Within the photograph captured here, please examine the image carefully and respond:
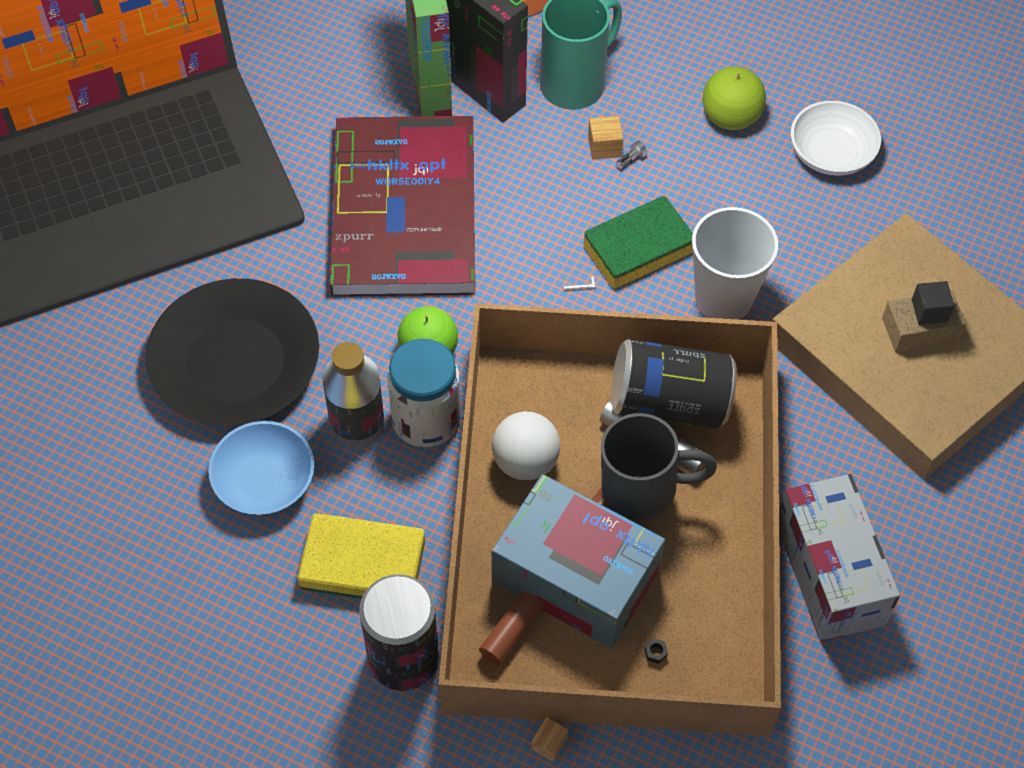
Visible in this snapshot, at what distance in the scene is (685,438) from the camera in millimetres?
1732

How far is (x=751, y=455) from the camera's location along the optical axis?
1.723 meters

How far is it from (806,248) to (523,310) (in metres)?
0.338

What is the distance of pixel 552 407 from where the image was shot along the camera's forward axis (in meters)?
1.749

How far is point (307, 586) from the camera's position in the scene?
1640 millimetres

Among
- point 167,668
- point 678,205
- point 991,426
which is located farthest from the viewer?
point 678,205

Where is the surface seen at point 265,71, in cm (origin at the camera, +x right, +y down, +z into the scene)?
(-28.0, -35.5, 197.2)

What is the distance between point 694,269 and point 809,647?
39.9cm

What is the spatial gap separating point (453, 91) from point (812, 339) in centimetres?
51.3

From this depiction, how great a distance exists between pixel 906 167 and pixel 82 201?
89.8cm

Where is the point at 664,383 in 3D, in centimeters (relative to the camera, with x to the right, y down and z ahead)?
(14.6, 0.0, 166.4)

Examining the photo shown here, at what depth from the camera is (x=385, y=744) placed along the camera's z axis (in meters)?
1.574

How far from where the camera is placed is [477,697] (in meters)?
1.545

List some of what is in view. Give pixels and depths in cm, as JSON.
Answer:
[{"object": "ball", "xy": [526, 445], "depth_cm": 165.6}, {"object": "bottle", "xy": [353, 396], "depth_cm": 164.6}]

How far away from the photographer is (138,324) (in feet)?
5.903

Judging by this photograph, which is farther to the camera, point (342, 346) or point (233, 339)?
point (233, 339)

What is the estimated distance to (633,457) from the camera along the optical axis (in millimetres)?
1688

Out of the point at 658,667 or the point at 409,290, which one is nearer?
the point at 658,667
